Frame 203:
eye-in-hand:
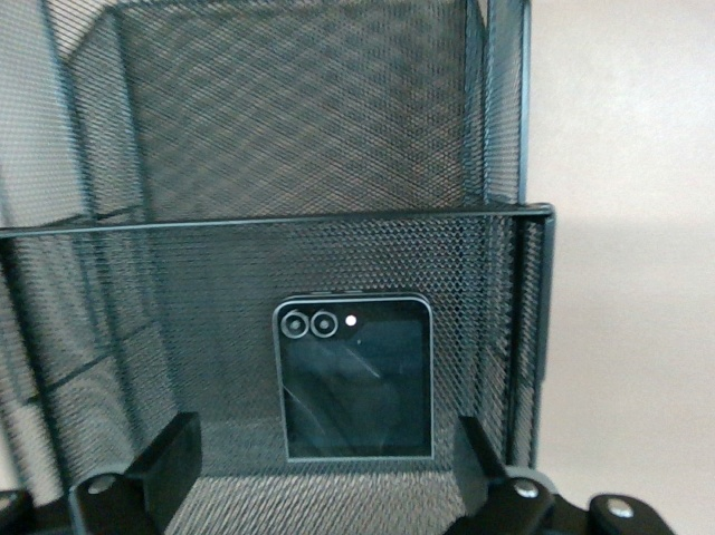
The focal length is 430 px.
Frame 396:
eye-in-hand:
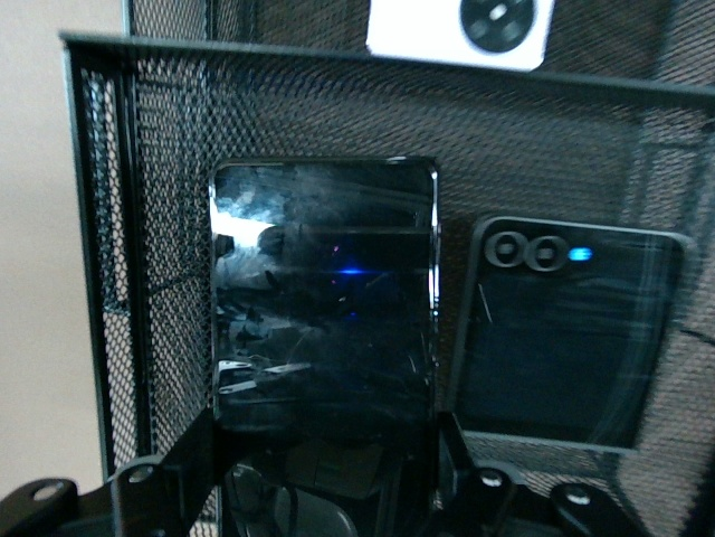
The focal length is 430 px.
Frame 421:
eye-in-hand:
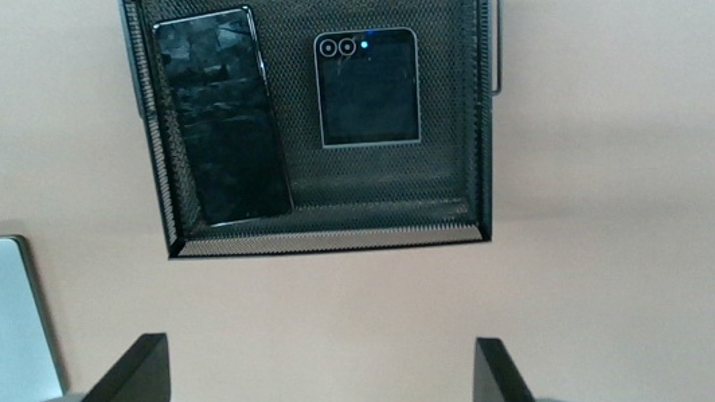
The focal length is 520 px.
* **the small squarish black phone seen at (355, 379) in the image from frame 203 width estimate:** 72 millimeters
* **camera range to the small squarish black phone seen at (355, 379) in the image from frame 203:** 208 millimeters
